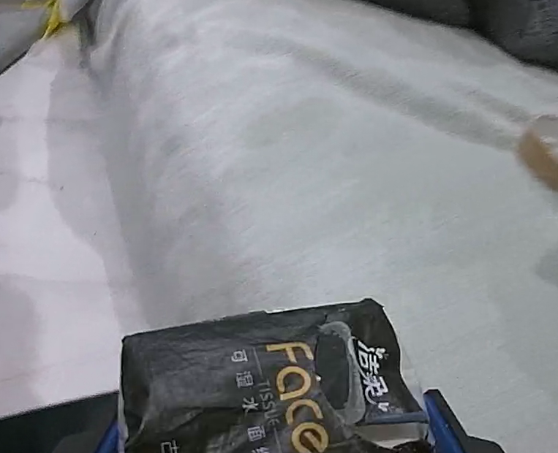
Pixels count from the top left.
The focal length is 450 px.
farther object (the surface at (142, 194) | the surface at (354, 416)): The surface at (142, 194).
deeper object, the surface at (161, 186) vs the surface at (349, 348): The surface at (161, 186).
direct distance the surface at (57, 153)–the surface at (354, 416): 892 millimetres.
dist the surface at (530, 130) to the surface at (142, 194): 279 millimetres.
distance the surface at (420, 232) to the surface at (349, 348): 85 millimetres.
camera-to-surface at (57, 153) distance: 828 millimetres.
the surface at (420, 232) vs the surface at (530, 130) nearer: The surface at (420, 232).
